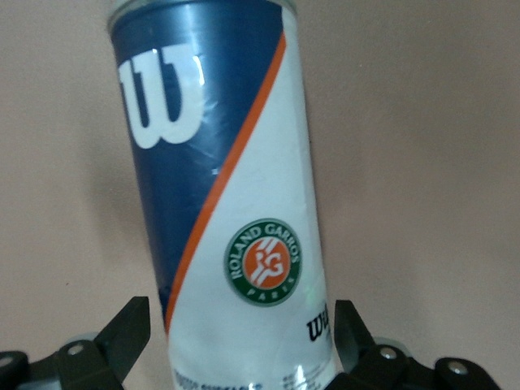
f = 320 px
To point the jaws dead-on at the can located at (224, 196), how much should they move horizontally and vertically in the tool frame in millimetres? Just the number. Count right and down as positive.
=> -2, -68
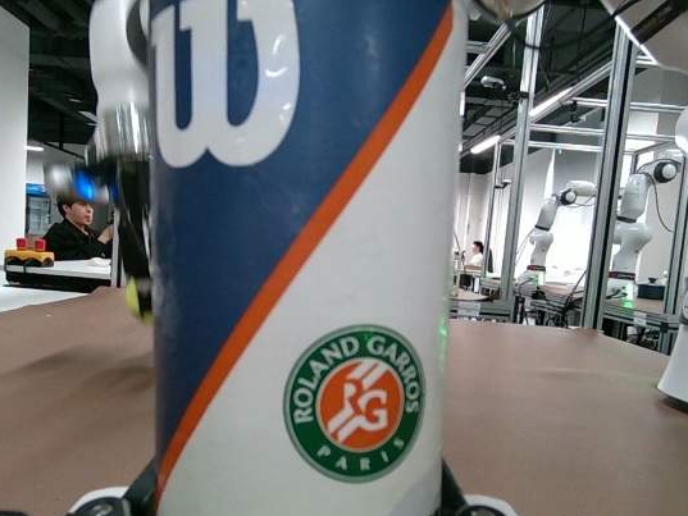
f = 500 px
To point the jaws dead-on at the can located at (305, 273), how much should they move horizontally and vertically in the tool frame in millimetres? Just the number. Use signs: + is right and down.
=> 6, -72
